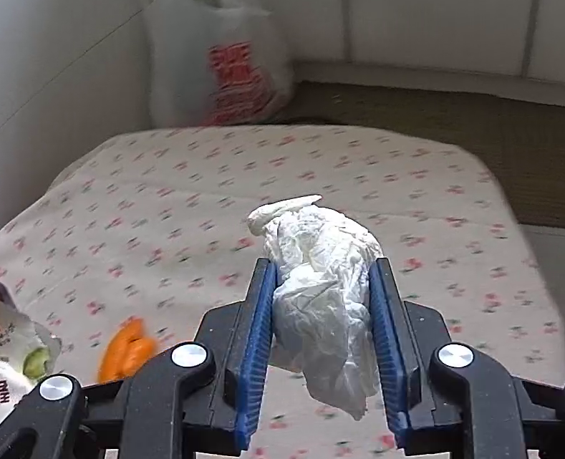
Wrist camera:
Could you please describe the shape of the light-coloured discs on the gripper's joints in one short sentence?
They are round.

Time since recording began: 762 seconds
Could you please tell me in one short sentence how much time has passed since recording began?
762 seconds have passed since recording began.

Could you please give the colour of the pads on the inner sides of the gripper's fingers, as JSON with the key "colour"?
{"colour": "blue"}

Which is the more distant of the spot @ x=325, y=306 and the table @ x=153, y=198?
the table

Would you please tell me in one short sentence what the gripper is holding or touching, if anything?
The gripper is holding a crumpled white item that looks like thin plastic or paper.

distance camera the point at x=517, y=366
0.285 m

